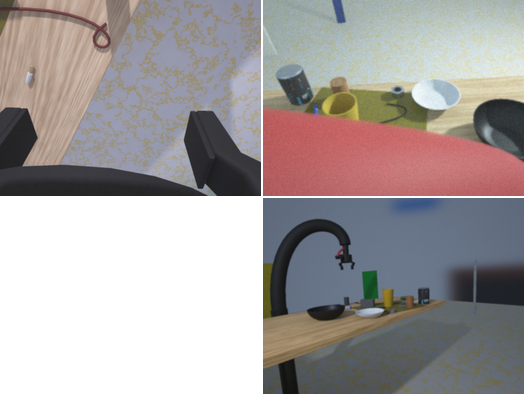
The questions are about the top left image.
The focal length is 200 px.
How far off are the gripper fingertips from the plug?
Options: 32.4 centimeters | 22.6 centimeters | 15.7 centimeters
32.4 centimeters
